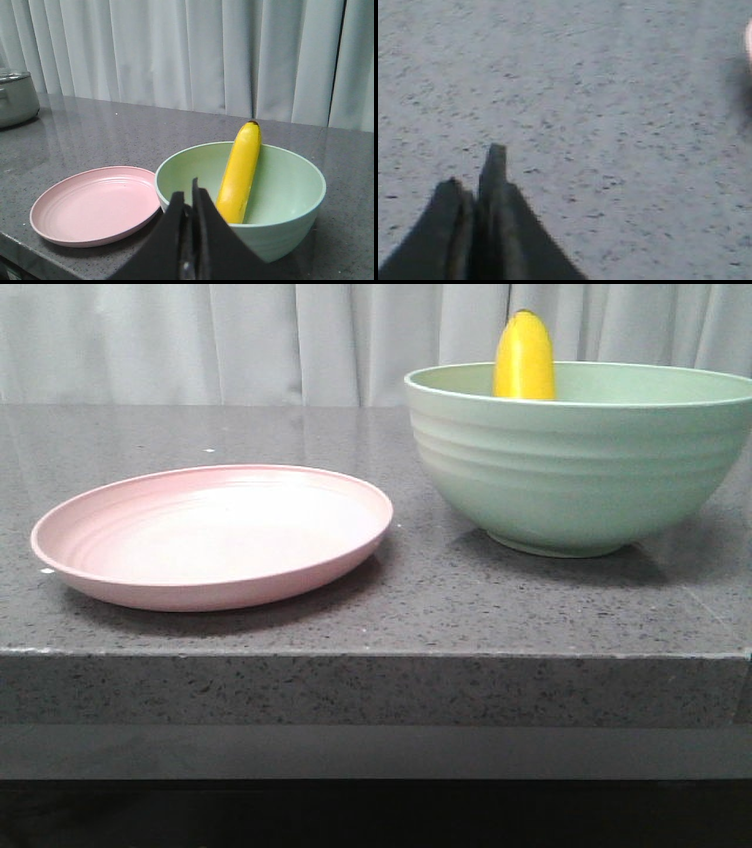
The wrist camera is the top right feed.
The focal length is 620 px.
(1) For point (x=441, y=131) and point (x=649, y=75), whose distance to the camera is larger?
A) point (x=441, y=131) B) point (x=649, y=75)
Solution: B
(2) For point (x=737, y=163) and point (x=449, y=259), whose distance to the camera is larger?
A) point (x=449, y=259) B) point (x=737, y=163)
Solution: B
(3) For point (x=694, y=192) and point (x=603, y=249), whose distance to the camera is larger?
A) point (x=603, y=249) B) point (x=694, y=192)
Solution: B
(4) Depth of point (x=688, y=164) from the viewer?
A) 5.8cm B) 12.1cm C) 25.1cm D) 2.8cm
Solution: C
